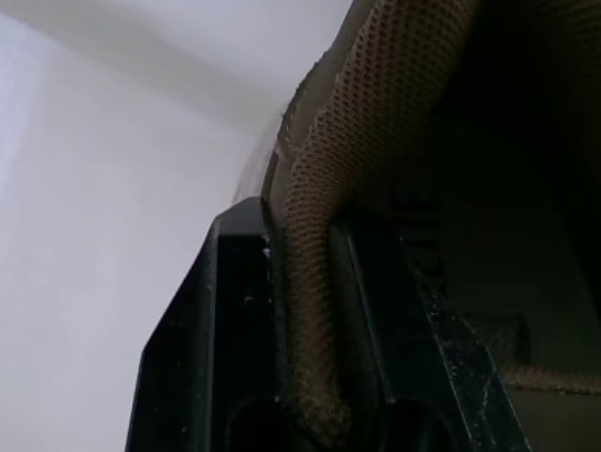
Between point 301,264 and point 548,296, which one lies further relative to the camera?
point 548,296

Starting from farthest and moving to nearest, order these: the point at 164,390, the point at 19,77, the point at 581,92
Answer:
1. the point at 19,77
2. the point at 581,92
3. the point at 164,390

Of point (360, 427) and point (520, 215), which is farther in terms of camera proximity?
point (520, 215)

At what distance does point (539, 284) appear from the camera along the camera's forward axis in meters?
0.111

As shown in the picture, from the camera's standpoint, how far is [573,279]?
11.2cm

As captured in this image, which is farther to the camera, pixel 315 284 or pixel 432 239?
pixel 432 239

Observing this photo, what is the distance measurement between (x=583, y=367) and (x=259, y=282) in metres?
0.060

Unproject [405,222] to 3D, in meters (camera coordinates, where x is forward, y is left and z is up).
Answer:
(0.109, -0.018, 0.001)

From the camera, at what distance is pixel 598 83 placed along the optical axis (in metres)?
0.088

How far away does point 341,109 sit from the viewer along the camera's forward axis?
0.081 m

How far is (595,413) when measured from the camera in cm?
9.3

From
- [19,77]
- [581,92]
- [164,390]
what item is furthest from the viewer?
[19,77]

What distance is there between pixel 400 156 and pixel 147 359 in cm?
4.4

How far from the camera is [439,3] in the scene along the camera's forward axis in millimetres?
76

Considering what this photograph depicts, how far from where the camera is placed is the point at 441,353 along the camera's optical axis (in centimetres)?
6.7

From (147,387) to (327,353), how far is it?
2.1 centimetres

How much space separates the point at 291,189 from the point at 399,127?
16mm

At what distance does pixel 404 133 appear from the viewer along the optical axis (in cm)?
8.3

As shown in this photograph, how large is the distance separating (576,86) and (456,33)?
0.078 feet

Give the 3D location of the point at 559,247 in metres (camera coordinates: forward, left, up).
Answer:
(0.114, -0.045, -0.003)

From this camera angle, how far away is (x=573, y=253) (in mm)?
114

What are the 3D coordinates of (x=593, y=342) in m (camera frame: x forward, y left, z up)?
(0.106, -0.047, -0.019)
